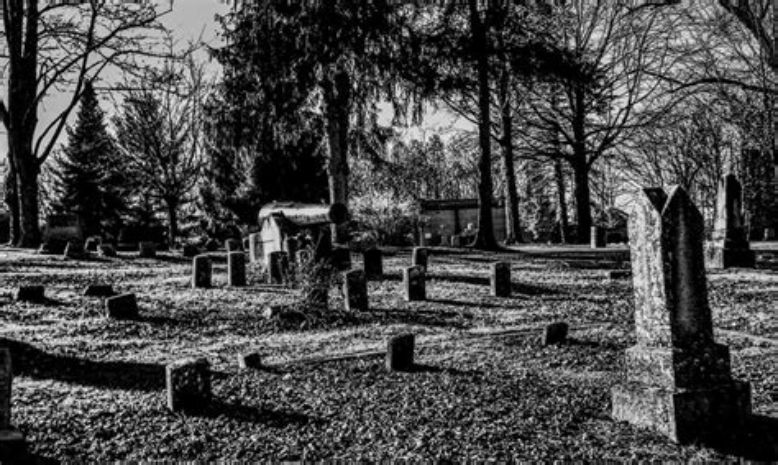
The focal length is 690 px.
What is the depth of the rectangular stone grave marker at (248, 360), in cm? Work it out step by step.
Edge pixels: (238, 359), (261, 359)
Physical size across the line of sight ≈ 21.5 cm
Apparent size = 261 − 238 = 23 px
Distance = focal length × physical size / apparent size = 690 × 21.5 / 23 = 645.0 cm
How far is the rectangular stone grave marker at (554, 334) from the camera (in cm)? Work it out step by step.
Edge pixels: (543, 333), (568, 333)
Physical size across the line of sight ≈ 25.9 cm
Apparent size = 568 − 543 = 25 px
Distance = focal length × physical size / apparent size = 690 × 25.9 / 25 = 714.8 cm
